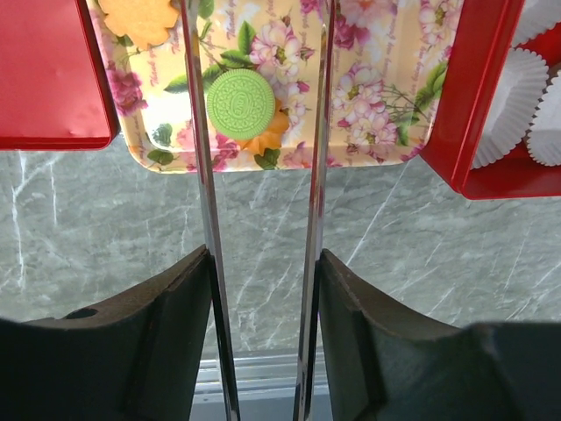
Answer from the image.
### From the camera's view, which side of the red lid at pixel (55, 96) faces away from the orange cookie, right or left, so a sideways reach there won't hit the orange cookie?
left

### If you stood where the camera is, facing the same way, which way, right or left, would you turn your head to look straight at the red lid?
left

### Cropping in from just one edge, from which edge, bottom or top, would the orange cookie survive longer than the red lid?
bottom

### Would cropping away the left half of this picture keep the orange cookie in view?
no

